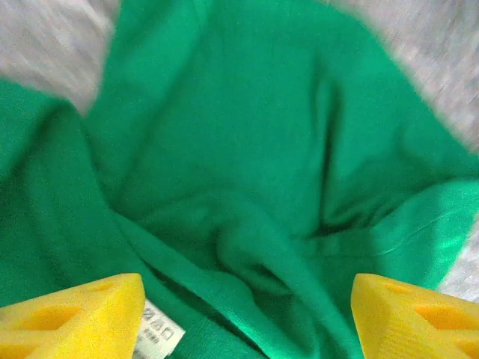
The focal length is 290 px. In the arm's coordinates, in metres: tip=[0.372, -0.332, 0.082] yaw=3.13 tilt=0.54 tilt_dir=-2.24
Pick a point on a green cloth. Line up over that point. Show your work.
Green cloth: at (255, 161)
Going straight down, the gripper lands at: (208, 247)
Error right in the picture ≈ 0.025 m
Error up in the picture ≈ 0.043 m
Picture right, in the arm's axes = (cos(yaw), sin(yaw)) = (cos(3.13), sin(3.13)) = (-1.000, 0.012)
Picture up, in the arm's axes = (-sin(yaw), cos(yaw)) = (-0.012, -1.000)
Move = error right × picture right + error up × picture up = 0.025 × (-1.000, 0.012) + 0.043 × (-0.012, -1.000) = (-0.026, -0.043) m
New position = tip + move = (0.372, -0.332) + (-0.026, -0.043) = (0.346, -0.375) m
Distance to move = √((-0.026)² + (-0.043)²) = 0.050 m
Lined up to begin with (within 0.02 m)? 0.050 ≥ 0.02, so no
